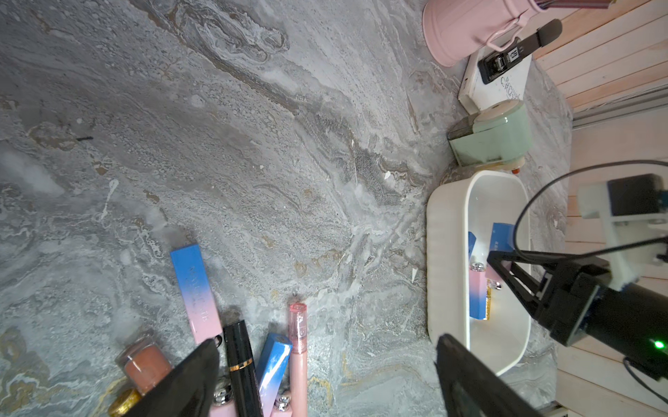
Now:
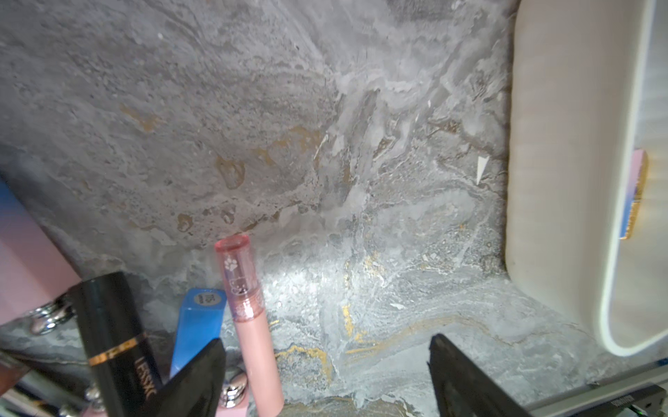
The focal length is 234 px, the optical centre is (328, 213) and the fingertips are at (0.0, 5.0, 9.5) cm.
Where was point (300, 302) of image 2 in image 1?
[321, 347]
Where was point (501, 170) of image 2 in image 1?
[423, 276]
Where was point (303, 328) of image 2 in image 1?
[320, 364]
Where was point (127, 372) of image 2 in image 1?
[247, 378]
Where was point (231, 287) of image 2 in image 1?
[298, 332]
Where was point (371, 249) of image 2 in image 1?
[359, 316]
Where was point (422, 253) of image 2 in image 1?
[385, 320]
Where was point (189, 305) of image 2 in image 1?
[275, 341]
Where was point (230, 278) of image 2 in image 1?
[298, 326]
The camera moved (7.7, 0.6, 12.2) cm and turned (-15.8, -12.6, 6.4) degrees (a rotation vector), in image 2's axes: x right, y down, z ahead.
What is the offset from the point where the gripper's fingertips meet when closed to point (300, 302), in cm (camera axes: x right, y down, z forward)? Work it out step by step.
Same point in image 1: (321, 347)
Lens distortion: small
Without the rotation = (321, 347) rotated by (15.8, 12.6, -6.4) degrees = (382, 270)
Disparity in x = 382 - 300 = 82 px
Pixels from centre = 382 - 328 = 54 px
Depth = (focal length * move right - pixels from centre * move ahead) / disparity = (234 * 7.7 - 54 * 12.2) / 82 = (1801.8 - 658.8) / 82 = 1143 / 82 = 13.9 cm
Right of the camera ≈ -1.6 cm
Down from the camera ≈ 4.9 cm
From the fingertips = (right, down, depth) - fingertips = (-1.6, 4.9, 13.9) - (0.0, 5.0, 9.5) = (-1.6, -0.1, 4.4) cm
Would closing now pinch that exact spot? no
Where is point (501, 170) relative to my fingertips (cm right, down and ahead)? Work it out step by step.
Same point in image 1: (423, 276)
Lens distortion: small, but non-square pixels can throw off triangulation
Estimated depth ≈ 17.2 cm
Right of the camera ≈ 12.8 cm
Down from the camera ≈ -3.0 cm
From the fingertips = (right, down, depth) - fingertips = (12.8, -3.0, 17.2) - (0.0, 5.0, 9.5) = (12.8, -8.0, 7.7) cm
Would closing now pinch that exact spot? no
